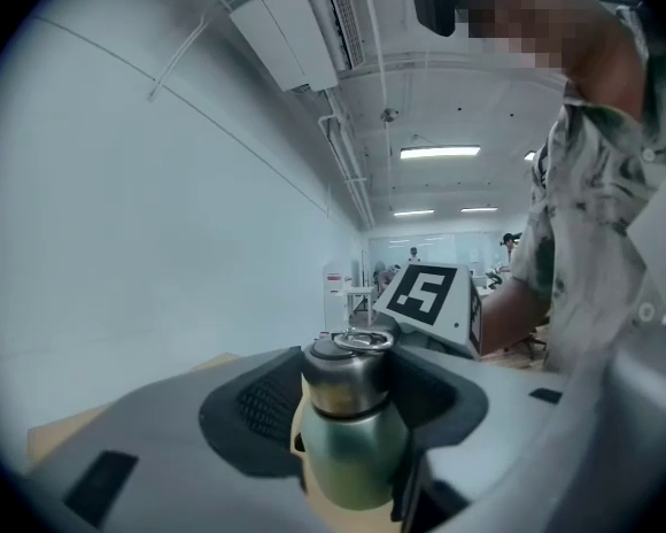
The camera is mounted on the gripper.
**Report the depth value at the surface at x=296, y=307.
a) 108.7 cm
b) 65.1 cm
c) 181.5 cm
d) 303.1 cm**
c)

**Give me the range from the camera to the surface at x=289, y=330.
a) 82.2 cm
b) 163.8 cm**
b)

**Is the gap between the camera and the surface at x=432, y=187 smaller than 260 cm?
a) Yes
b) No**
b)

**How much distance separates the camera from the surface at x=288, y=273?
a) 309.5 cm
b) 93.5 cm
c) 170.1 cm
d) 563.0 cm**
c)

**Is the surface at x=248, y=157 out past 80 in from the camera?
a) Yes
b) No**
b)

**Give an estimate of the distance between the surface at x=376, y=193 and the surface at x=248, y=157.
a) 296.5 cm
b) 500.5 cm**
b)

